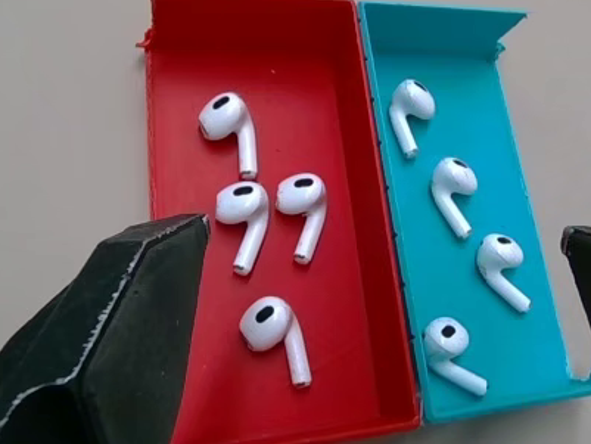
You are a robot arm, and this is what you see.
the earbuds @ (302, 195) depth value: 7.7 in.
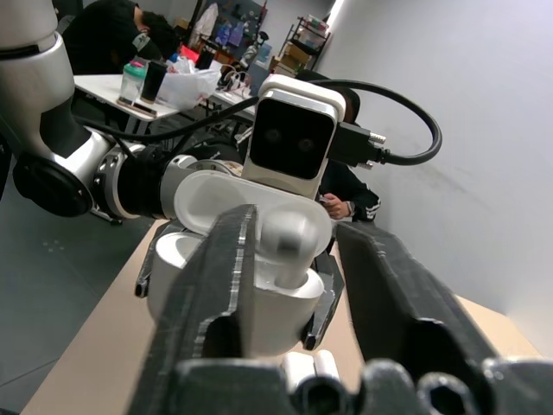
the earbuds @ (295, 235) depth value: 4.2 in.
